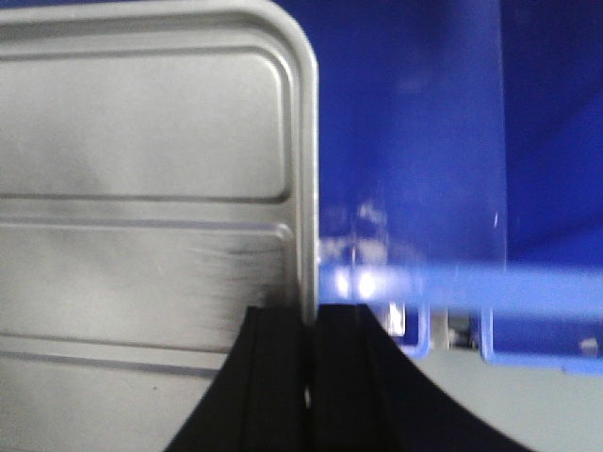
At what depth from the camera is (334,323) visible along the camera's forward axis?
100 mm

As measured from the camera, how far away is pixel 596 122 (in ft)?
1.05

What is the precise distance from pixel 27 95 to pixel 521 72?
0.36m

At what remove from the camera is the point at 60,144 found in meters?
0.13

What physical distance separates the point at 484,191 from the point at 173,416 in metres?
0.29

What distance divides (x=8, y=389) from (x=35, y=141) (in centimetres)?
8.2

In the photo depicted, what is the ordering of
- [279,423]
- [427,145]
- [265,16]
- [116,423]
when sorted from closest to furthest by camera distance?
1. [279,423]
2. [265,16]
3. [116,423]
4. [427,145]

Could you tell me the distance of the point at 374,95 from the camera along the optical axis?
0.38m

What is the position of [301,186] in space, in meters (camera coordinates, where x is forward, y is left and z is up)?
(0.121, 0.000, 0.006)

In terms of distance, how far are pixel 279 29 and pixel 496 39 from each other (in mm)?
327

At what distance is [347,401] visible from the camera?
3.04 inches

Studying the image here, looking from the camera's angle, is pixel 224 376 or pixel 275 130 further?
pixel 275 130

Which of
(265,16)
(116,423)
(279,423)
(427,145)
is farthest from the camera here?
(427,145)

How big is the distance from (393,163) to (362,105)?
5.4cm

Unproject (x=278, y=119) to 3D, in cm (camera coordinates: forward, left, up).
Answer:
(12.1, 0.6, 2.4)

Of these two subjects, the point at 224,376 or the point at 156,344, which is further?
the point at 156,344

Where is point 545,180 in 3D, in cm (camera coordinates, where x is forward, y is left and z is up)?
(36.0, -18.8, 2.3)

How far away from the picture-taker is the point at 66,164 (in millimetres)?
135

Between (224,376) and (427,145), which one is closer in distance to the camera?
(224,376)

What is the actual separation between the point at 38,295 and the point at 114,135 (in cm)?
5.7

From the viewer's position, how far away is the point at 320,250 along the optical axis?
364mm

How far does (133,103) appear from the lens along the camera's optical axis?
128 mm

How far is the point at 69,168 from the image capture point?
13.5cm
